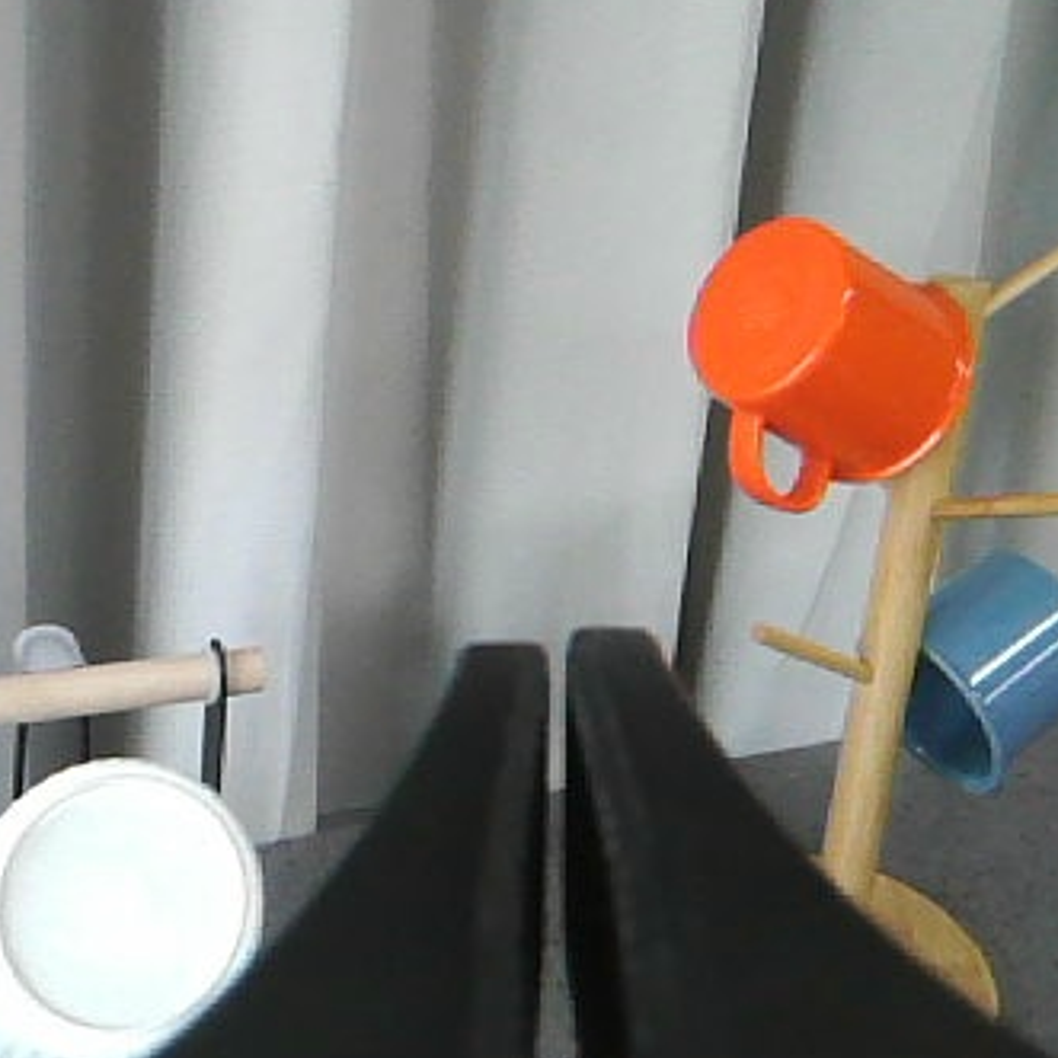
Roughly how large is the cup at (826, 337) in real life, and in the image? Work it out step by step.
Actual span: about 9.2 cm
Edges: (779, 221), (884, 479)
Apparent span = sqrt((884 - 779)^2 + (479 - 221)^2) = 279 px
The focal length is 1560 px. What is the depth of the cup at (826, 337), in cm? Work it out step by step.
Depth = focal length * actual span / apparent span = 1560 * 9.2 / 279 = 51.4 cm
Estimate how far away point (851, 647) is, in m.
0.78
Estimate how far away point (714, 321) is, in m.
0.52
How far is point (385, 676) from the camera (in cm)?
71.7
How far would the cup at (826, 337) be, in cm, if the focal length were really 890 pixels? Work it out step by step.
Depth = focal length * actual span / apparent span = 890 * 9.2 / 279 = 29.3 cm
